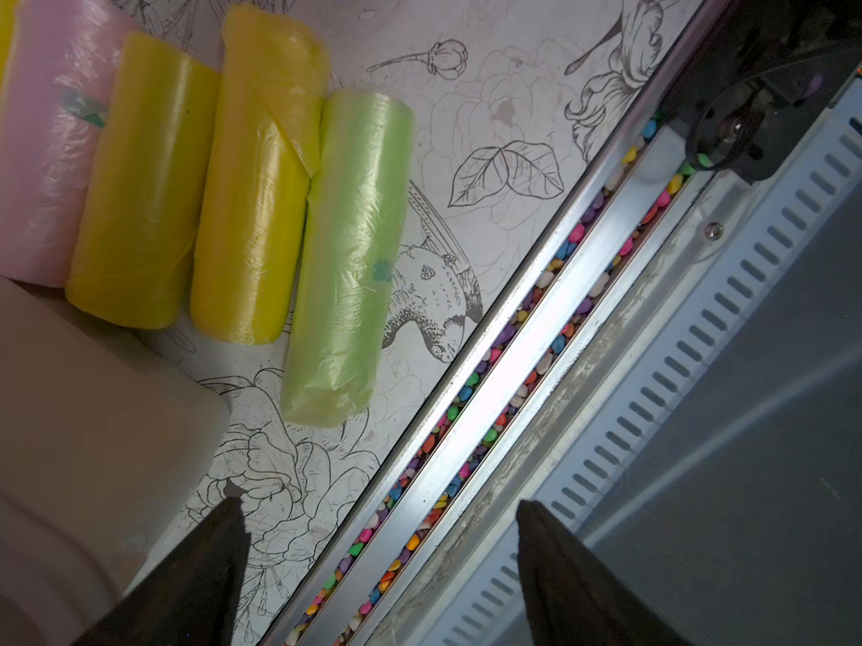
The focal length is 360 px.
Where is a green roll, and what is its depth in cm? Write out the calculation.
Location: (359, 184)
Edge pixels: (302, 253), (393, 266)
Span in pixels = √((393 − 302)² + (266 − 253)²) = 92 px
Physical span ≈ 4.6 cm
Distance = focal length × physical span ÷ span in pixels = 360 × 4.6 ÷ 92 = 18.0 cm
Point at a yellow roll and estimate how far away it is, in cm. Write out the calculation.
Location: (262, 167)
Edge pixels: (208, 169), (309, 182)
Span in pixels = √((309 − 208)² + (182 − 169)²) = 102 px
Physical span ≈ 4.8 cm
Distance = focal length × physical span ÷ span in pixels = 360 × 4.8 ÷ 102 = 16.9 cm
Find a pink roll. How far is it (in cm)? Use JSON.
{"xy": [25, 200], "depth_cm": 17.1}
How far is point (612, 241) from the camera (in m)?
0.21
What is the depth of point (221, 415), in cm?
21.3
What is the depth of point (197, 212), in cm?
18.7
